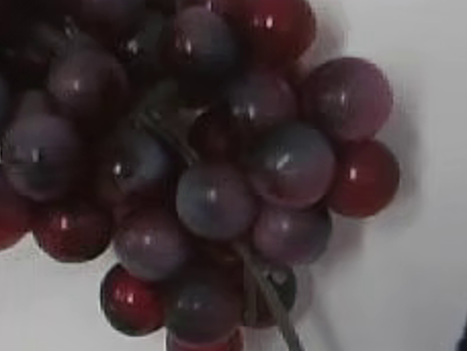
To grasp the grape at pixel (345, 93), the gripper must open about nineteen millimetres.
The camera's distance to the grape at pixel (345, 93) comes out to two hundred fourteen millimetres.
